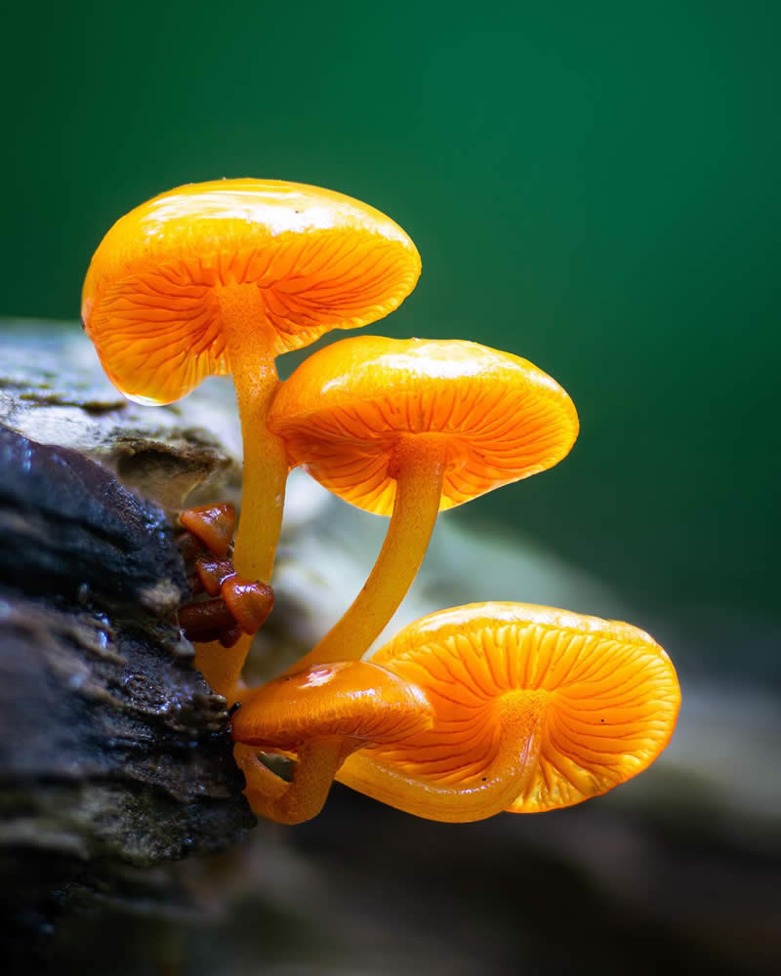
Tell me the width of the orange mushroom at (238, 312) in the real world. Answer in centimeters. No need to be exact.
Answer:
My estimate is 2 centimeters.
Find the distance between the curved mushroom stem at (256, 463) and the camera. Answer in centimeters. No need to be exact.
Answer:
Approximately 8 centimeters.
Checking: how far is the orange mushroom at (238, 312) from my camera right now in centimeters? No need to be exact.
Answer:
I'd estimate 8 centimeters.
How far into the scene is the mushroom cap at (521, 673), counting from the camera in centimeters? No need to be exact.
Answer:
The mushroom cap at (521, 673) sits about 8 centimeters away.
